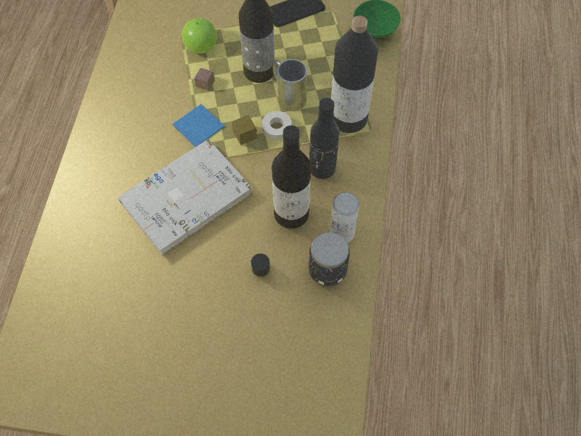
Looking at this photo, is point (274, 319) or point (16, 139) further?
point (16, 139)

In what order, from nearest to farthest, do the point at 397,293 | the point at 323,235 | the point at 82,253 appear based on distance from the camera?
the point at 323,235, the point at 82,253, the point at 397,293

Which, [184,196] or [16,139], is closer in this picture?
[184,196]

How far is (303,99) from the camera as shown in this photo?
164.7 cm

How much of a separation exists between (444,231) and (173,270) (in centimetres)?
113.1

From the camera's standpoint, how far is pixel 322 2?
1831mm

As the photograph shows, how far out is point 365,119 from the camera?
63.83 inches

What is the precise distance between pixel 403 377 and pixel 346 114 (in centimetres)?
89.6

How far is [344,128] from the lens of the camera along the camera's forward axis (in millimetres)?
1623

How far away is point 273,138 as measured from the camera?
1624 millimetres

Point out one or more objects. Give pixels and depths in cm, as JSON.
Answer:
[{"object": "can", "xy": [344, 215], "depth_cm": 139.1}]

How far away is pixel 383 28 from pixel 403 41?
969mm

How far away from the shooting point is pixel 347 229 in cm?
144.3

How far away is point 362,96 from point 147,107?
0.510m

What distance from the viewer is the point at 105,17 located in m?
2.773

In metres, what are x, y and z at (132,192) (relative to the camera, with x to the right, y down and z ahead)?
(-0.340, -0.055, 1.539)

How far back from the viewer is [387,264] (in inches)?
89.51

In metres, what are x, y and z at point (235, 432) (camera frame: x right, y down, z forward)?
(-0.101, 0.396, 1.324)
